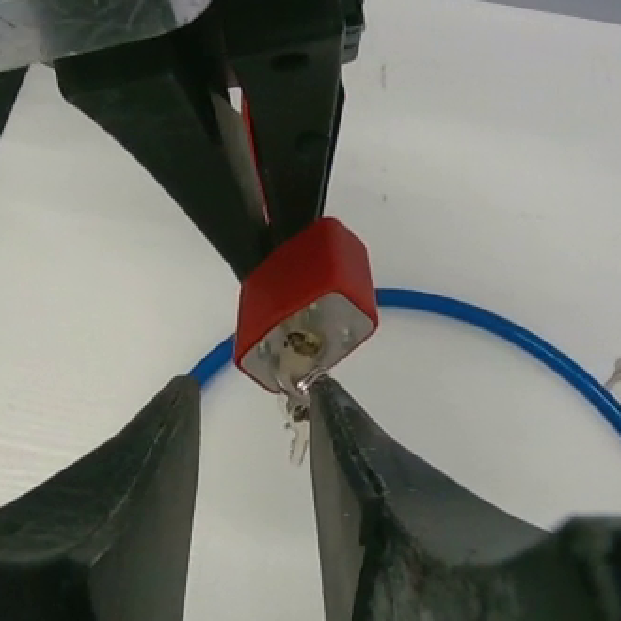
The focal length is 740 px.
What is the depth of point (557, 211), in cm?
56.3
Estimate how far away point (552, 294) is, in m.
0.522
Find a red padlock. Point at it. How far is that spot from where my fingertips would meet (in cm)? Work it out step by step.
Where the fingertips would meet: at (253, 398), depth ≈ 14.9 cm
Red padlock: at (307, 305), depth ≈ 16.5 cm
Ahead = object depth - fingertip depth = 16.5 - 14.9 = 1.6 cm
Right of the fingertips ≈ 1.2 cm
Down from the fingertips ≈ -1.9 cm
Distance = √(ahead² + right² + down²) = √(1.6² + 1.2² + (-1.9)²) = 2.8 cm
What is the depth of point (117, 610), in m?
0.065
